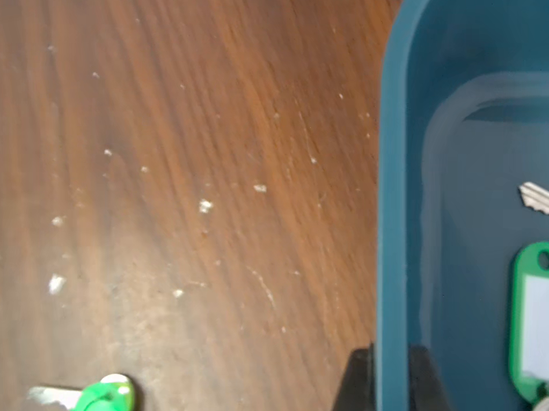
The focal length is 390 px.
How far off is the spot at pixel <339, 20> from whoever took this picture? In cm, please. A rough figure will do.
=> Depth: 18 cm.
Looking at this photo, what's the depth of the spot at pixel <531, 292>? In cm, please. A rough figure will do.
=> Looks like 13 cm.
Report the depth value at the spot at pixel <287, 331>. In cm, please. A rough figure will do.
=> The depth is 16 cm.
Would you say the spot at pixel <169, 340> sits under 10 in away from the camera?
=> Yes
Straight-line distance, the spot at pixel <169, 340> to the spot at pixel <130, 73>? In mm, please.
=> Best guess: 118 mm.
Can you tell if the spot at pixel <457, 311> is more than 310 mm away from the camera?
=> No
